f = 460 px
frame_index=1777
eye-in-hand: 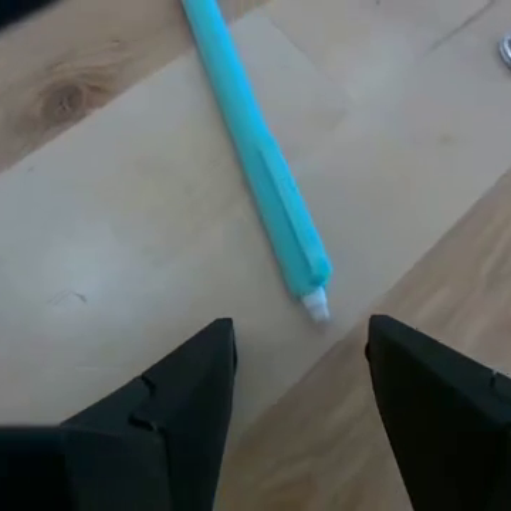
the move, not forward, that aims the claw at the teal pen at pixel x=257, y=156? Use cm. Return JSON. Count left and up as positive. {"left_cm": 1.1, "up_cm": 4.0}
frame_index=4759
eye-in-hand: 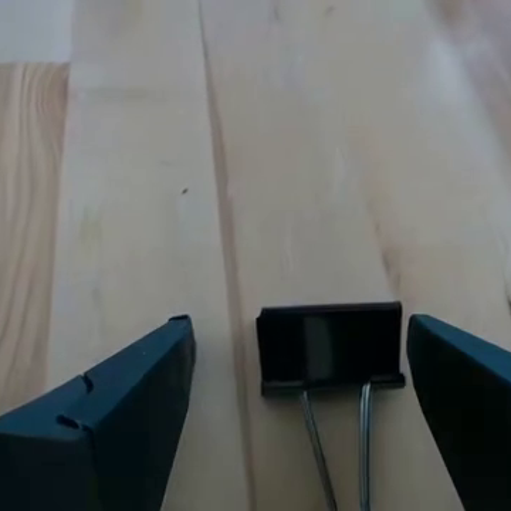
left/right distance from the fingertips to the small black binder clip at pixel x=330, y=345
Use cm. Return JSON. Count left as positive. {"left_cm": -0.5}
